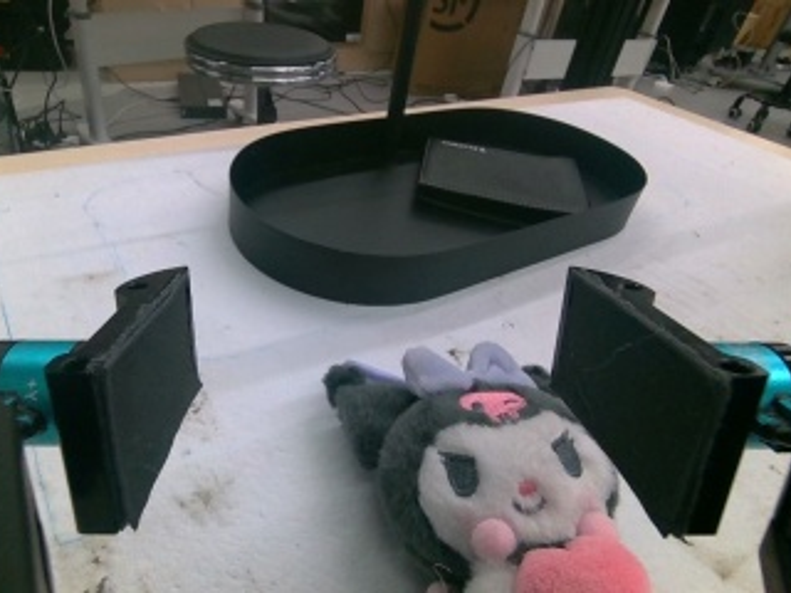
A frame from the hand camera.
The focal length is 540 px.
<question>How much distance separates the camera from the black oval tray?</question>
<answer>33.6 cm</answer>
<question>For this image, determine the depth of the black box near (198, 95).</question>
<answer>214.7 cm</answer>
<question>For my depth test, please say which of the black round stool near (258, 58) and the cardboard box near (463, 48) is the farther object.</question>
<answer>The cardboard box</answer>
